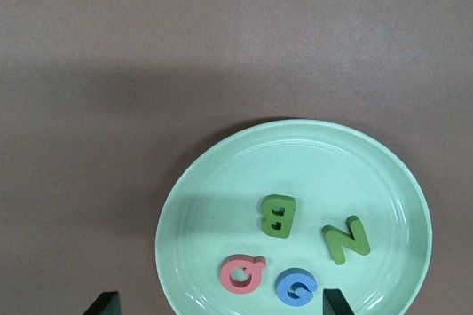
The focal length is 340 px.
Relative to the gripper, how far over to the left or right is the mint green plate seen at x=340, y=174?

Just about 8.1 cm to the right.

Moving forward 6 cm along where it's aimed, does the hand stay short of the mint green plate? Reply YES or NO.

YES.

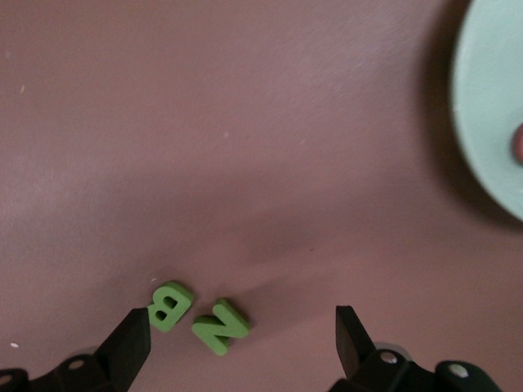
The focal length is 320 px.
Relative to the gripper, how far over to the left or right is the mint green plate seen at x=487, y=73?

Just about 15.1 cm to the right.

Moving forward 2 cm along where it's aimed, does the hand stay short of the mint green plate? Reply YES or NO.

YES.

